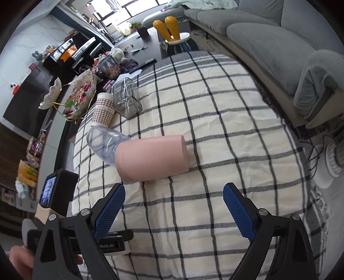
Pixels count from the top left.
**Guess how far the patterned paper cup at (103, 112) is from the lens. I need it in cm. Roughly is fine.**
30 centimeters

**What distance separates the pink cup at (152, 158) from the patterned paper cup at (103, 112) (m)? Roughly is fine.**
0.22 meters

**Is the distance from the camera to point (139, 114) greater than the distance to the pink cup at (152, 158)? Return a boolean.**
True

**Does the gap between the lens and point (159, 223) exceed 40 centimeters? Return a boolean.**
False

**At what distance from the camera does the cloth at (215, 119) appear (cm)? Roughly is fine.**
24 centimeters

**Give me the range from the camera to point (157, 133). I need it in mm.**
272 millimeters

